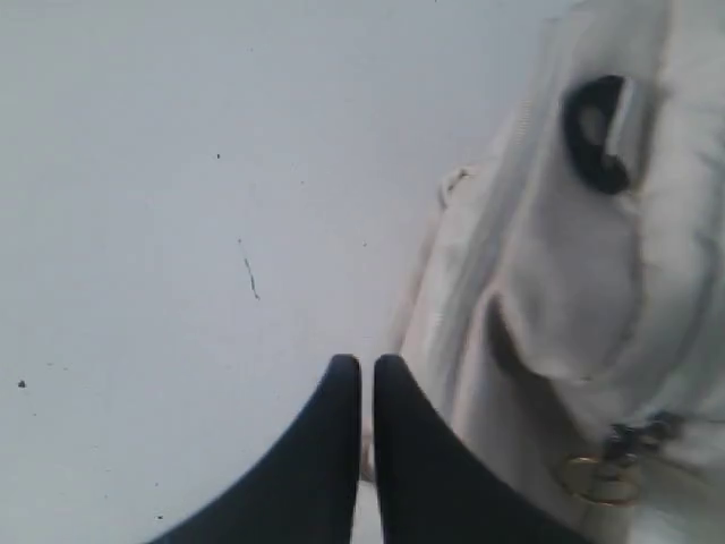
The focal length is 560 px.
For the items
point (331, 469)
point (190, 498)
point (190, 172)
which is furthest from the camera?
point (190, 172)

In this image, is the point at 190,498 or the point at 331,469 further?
the point at 190,498

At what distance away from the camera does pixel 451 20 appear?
17.78 inches

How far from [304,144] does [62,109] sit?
0.163 metres

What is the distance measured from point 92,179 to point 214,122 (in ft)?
0.289

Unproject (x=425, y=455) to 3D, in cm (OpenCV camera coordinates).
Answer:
(0.9, 2.9, 7.9)

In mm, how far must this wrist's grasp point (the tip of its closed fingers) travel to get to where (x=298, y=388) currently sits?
218

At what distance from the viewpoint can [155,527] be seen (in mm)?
292

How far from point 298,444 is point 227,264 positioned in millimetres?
283

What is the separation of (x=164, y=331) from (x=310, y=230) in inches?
4.30

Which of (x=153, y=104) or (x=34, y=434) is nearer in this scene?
(x=34, y=434)

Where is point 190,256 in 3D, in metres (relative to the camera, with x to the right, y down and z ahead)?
(-0.107, 0.006, 0.352)

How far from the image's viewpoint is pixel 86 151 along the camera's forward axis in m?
0.371

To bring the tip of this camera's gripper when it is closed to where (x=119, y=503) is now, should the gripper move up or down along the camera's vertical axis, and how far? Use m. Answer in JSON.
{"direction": "down", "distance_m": 0.102}

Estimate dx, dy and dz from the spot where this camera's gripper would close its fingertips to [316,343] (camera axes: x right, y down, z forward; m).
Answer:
(-0.028, 0.027, 0.220)

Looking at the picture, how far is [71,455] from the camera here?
0.300 m

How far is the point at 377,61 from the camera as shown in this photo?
16.87 inches

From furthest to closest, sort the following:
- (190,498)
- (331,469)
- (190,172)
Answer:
(190,172), (190,498), (331,469)

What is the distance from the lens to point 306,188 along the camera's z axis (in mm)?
380

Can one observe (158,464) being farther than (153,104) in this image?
No

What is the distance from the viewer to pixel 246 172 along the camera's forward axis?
38.0cm

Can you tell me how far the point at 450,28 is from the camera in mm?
449

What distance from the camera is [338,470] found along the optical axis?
0.246 feet

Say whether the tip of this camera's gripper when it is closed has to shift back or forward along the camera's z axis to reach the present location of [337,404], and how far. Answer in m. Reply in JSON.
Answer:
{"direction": "back", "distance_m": 0.026}

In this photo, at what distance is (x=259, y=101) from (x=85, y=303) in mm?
179

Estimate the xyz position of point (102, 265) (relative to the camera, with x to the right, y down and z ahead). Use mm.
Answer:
(-157, 11, 342)

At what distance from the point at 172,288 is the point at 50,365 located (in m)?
0.077
